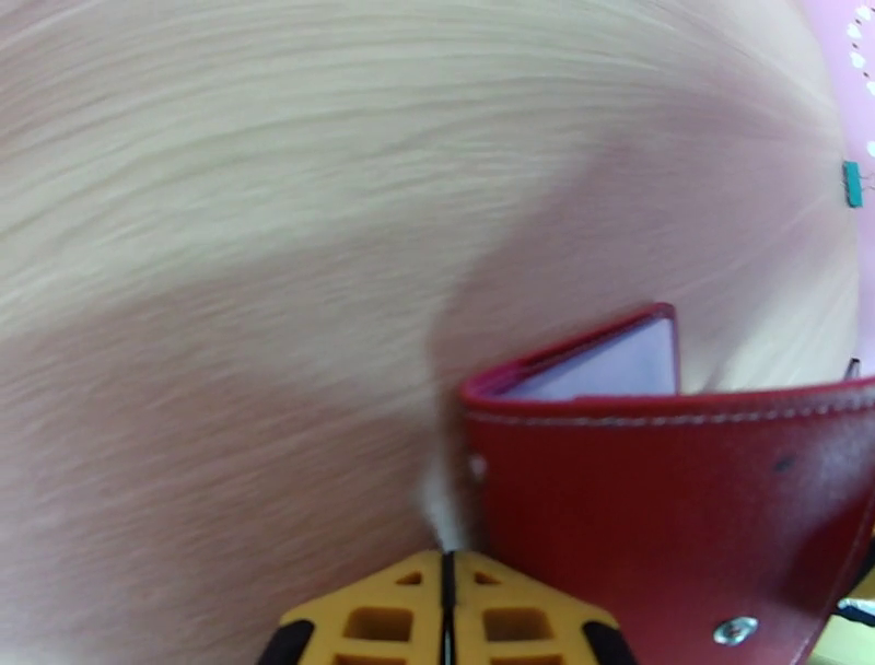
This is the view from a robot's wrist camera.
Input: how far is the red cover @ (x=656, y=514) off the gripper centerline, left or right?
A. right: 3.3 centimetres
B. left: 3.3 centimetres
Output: A
